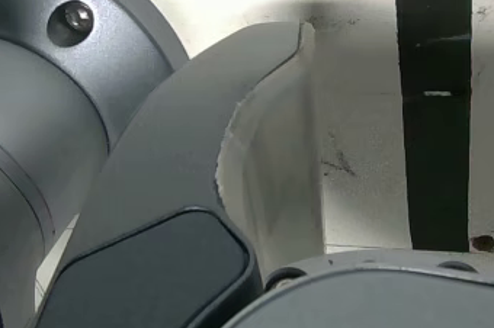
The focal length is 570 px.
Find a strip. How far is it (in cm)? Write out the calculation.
Position in the image: (433, 9)
Opposite edges: (397, 19), (471, 19)
Apparent span = 471 - 397 = 74 px
Physical span ≈ 2.0 cm
Depth = focal length * physical span / apparent span = 570 * 2.0 / 74 = 15.4 cm
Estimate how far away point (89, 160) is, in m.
0.161
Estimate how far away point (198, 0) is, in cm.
16.5
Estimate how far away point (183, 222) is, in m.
0.073
